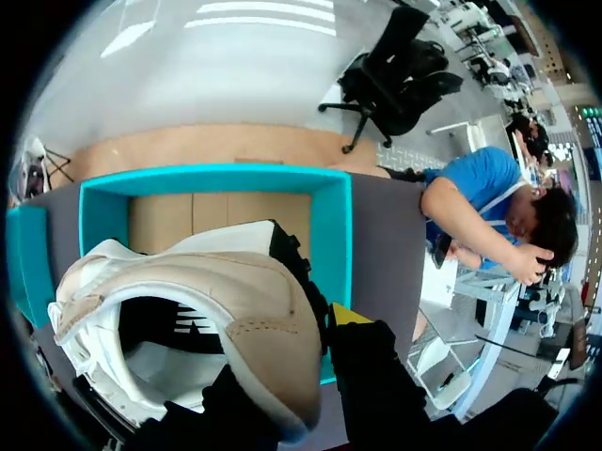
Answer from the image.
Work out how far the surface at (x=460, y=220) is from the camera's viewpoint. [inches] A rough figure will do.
14in.
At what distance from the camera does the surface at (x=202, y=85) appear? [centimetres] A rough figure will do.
56cm.
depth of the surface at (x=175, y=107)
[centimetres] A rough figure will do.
66cm.
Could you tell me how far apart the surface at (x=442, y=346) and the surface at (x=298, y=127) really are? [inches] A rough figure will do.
73in.
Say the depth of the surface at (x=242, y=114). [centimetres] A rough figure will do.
90cm.
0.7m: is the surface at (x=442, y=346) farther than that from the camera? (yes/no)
Yes.
